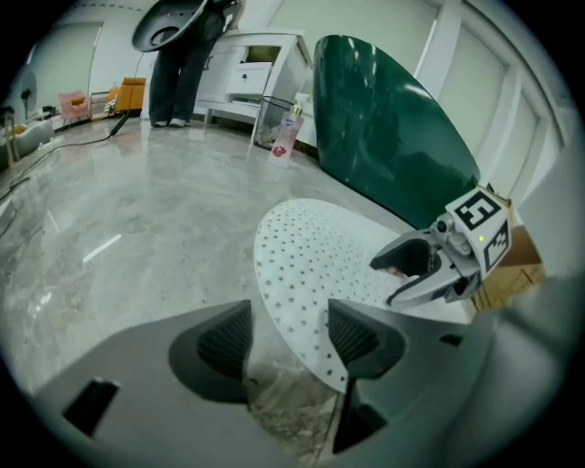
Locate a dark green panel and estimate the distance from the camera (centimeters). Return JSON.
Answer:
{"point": [385, 127], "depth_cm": 40.8}
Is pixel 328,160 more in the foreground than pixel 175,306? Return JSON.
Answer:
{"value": false}
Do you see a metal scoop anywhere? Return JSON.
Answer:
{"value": false}
